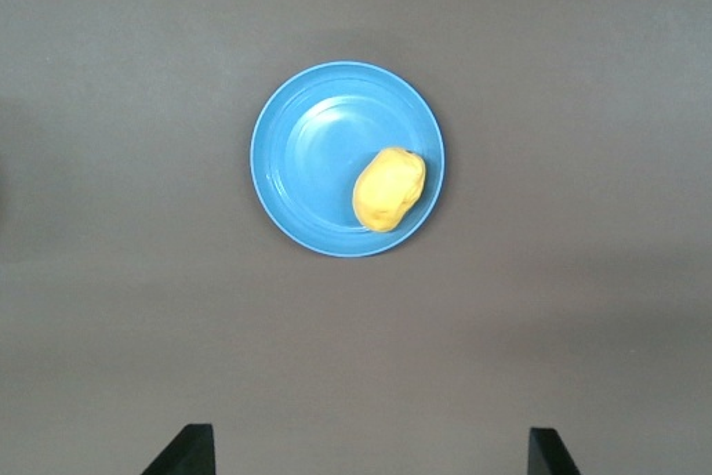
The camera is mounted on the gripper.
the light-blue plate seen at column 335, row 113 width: 7.9in
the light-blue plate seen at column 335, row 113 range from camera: 21.9in
